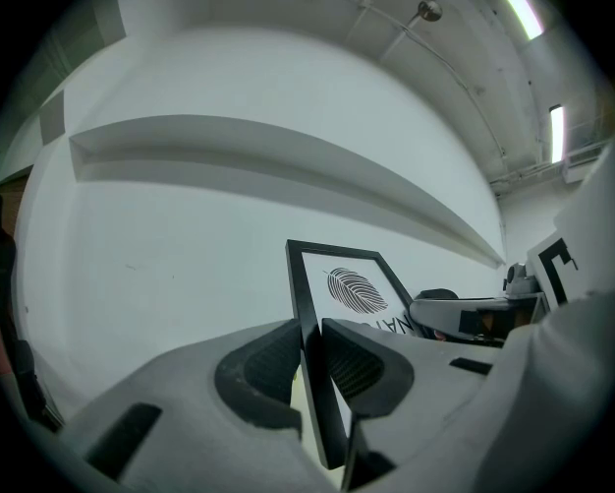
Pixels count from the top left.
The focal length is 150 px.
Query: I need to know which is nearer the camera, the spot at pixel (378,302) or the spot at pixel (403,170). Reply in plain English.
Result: Measured from the camera, the closer of the spot at pixel (378,302) and the spot at pixel (403,170) is the spot at pixel (378,302).
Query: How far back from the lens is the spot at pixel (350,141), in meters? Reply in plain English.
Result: The z-distance from the camera to the spot at pixel (350,141) is 0.410 m.
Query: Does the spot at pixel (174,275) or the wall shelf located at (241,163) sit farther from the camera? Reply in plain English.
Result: Out of the spot at pixel (174,275) and the wall shelf located at (241,163), the one further from the camera is the wall shelf located at (241,163).
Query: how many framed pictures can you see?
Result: there's one framed picture.
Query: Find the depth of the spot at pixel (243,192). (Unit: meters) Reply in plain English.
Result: Measured from the camera, the spot at pixel (243,192) is 0.442 m away.
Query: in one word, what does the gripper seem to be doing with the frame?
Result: holding
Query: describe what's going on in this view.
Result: a gripper with dark ridged pads is closed around the edge of a black frame holding a white print with a striped leaf design. behind it is a plain white wall with a long recessed ledge, and there are bright lights and pipes on the ceiling. another piece of grey and black equipment is near the frame on the right.
